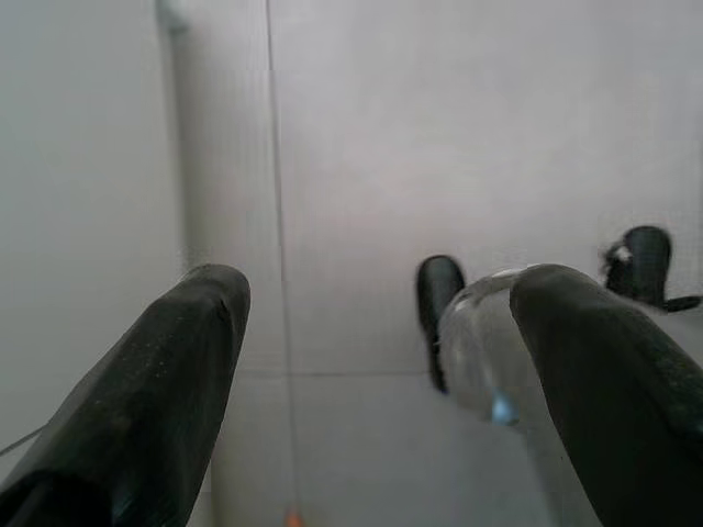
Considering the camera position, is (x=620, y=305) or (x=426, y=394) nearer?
(x=620, y=305)

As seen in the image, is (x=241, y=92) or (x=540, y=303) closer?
(x=540, y=303)

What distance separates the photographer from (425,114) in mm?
610

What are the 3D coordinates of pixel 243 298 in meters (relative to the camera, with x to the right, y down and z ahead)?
(-0.025, 0.008, 0.098)

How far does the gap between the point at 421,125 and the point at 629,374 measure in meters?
0.586

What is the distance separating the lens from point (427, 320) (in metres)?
0.637

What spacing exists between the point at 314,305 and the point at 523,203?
1.073 ft

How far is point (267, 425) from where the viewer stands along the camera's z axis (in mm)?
676

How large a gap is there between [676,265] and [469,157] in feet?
1.040

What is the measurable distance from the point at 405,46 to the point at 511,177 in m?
0.227

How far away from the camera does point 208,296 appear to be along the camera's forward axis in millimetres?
79

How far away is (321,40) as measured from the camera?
60.4 centimetres

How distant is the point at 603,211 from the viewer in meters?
0.607

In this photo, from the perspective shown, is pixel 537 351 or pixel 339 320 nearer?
pixel 537 351

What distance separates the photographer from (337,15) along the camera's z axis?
0.599 m

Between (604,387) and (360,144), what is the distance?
57.8 centimetres

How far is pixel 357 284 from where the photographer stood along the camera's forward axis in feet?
2.120

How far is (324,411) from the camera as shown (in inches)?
26.38

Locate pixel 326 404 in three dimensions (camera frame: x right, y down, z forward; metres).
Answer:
(-0.043, 0.213, 0.669)

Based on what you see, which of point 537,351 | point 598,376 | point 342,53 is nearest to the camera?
point 598,376

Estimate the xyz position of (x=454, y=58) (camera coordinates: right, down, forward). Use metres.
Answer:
(0.132, -0.273, 0.597)

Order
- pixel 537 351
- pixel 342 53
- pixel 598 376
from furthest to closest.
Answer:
pixel 342 53, pixel 537 351, pixel 598 376

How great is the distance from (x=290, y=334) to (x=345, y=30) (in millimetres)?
431
